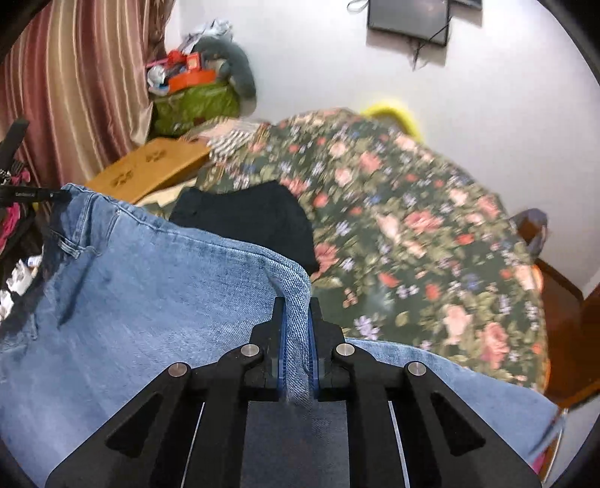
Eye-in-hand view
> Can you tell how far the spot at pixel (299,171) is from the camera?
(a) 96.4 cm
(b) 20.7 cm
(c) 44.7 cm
c
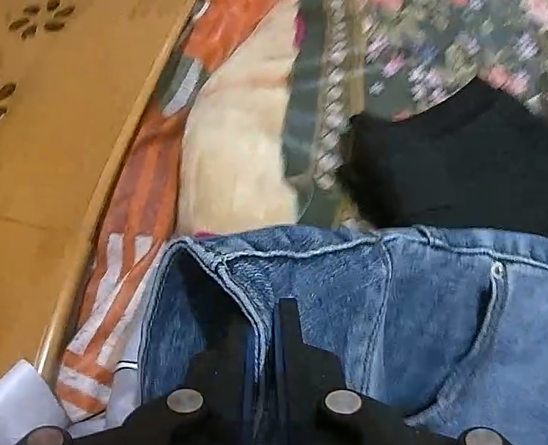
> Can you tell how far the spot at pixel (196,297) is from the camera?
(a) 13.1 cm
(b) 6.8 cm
a
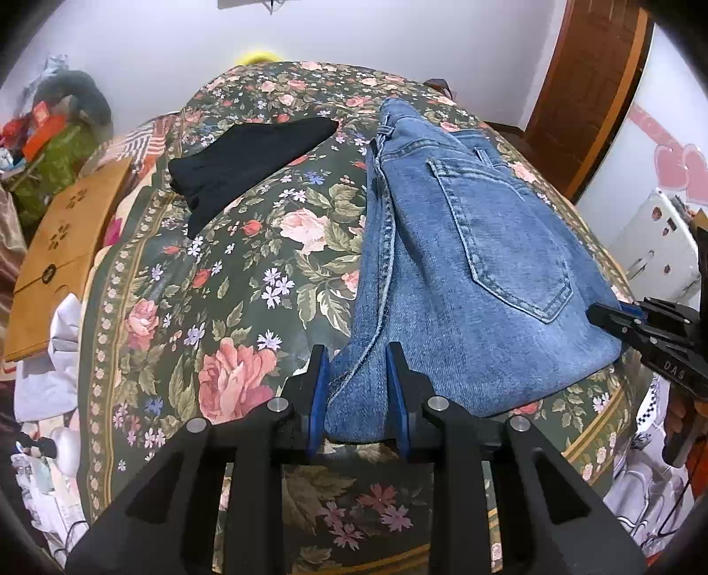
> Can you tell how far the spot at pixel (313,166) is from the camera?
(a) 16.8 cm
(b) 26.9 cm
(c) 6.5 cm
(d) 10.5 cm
b
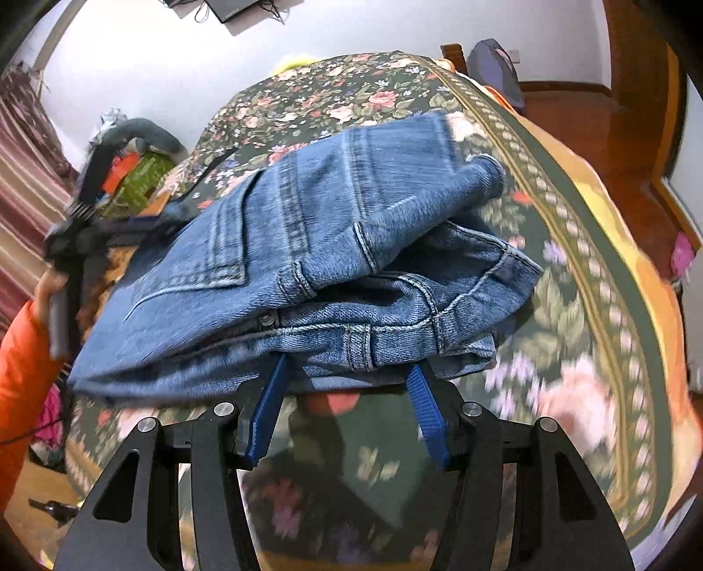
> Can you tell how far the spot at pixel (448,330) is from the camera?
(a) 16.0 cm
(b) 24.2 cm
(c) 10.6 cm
c
